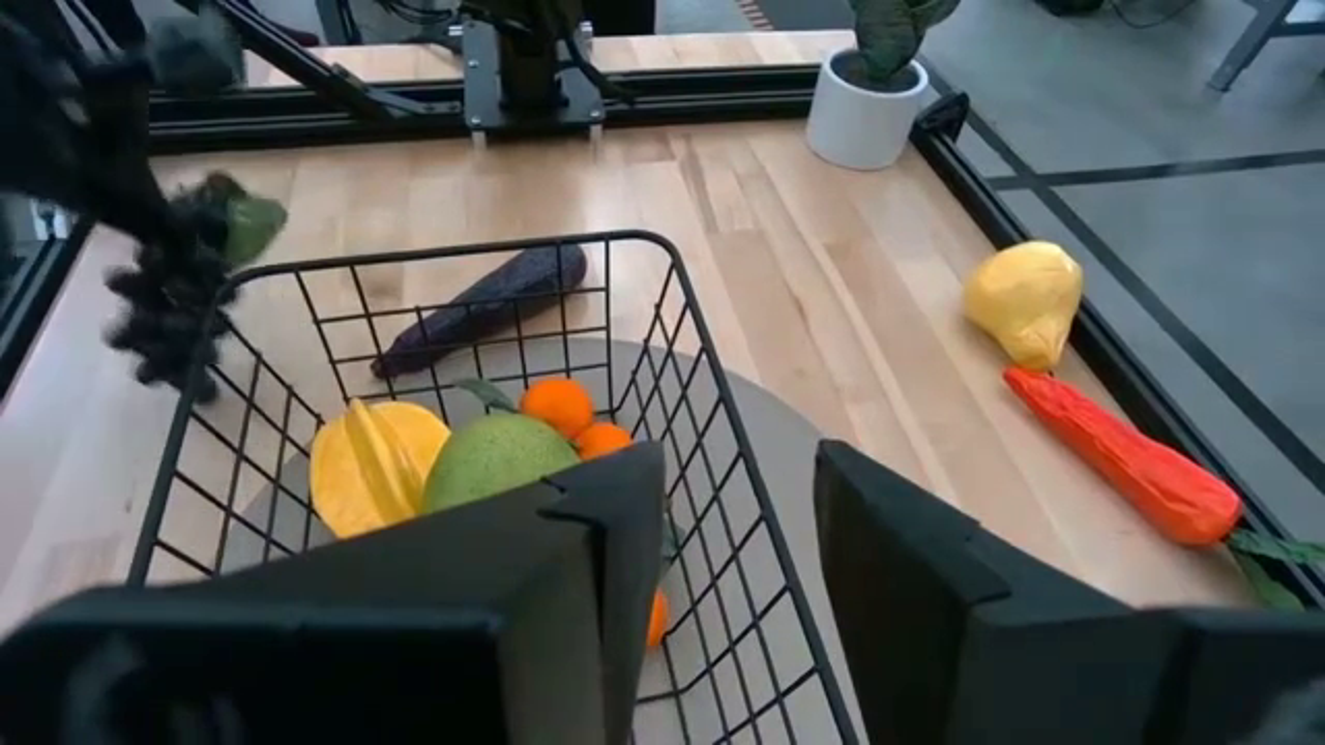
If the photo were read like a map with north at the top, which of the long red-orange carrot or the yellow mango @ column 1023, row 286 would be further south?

the long red-orange carrot

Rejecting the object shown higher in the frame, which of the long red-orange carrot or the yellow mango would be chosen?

the long red-orange carrot

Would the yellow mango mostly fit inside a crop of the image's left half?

no

